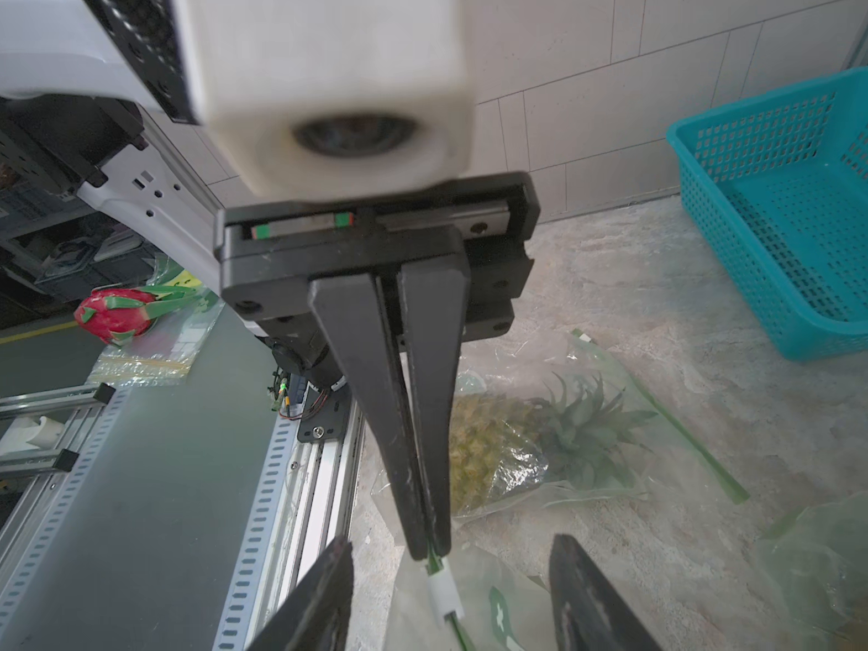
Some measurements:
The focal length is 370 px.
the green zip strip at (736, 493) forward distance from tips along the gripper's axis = 0.202 metres
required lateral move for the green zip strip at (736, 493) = right
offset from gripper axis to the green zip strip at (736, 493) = right: 0.278 metres; down: 0.198 metres
